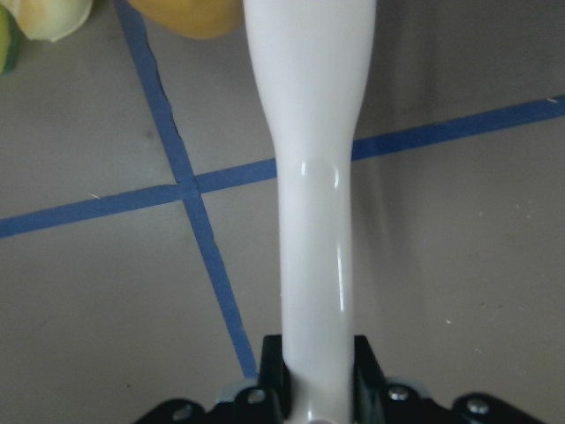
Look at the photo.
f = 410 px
The range from the camera to the point at (20, 287) is 9 in.
Along the camera's viewing axis, the point at (169, 219) is 8 in out.
The point at (145, 116) lies at a distance from the point at (466, 283) of about 7 in.
Of the point at (461, 382) and the point at (322, 242), the one with the larger depth is the point at (461, 382).
The picture puts the point at (145, 116) at a depth of 7 in.
The estimated depth of the point at (466, 283) from the camera is 9 in.
The estimated distance from the point at (20, 287) to the point at (503, 299) is 11 in.
